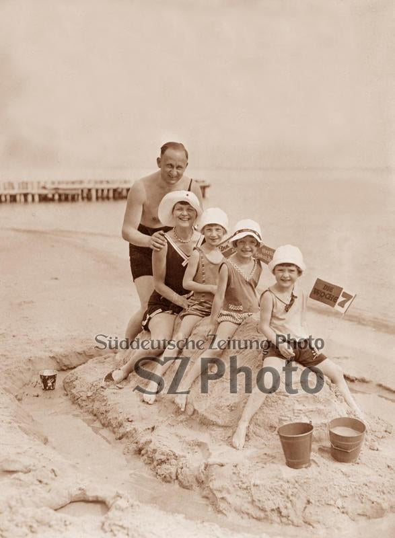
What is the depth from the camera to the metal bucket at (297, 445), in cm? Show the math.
Edges: (295, 421), (295, 469)
True size parallel to the image plane ≈ 25.2 cm
Size in pixels = 469 − 421 = 48 px
Focal length ≈ 580 px
Distance = focal length × true size / size in pixels = 580 × 25.2 / 48 = 304.5 cm
